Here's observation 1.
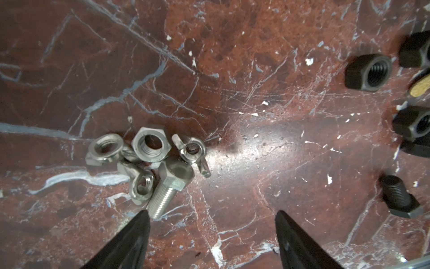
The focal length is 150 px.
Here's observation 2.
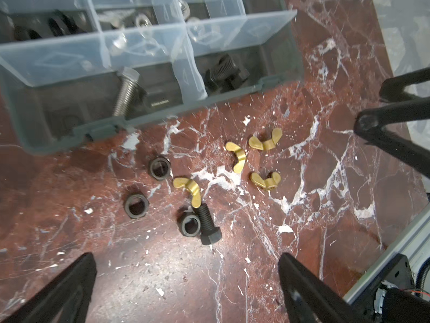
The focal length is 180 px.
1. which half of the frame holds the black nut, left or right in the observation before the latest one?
Right
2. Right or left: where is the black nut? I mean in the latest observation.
Left
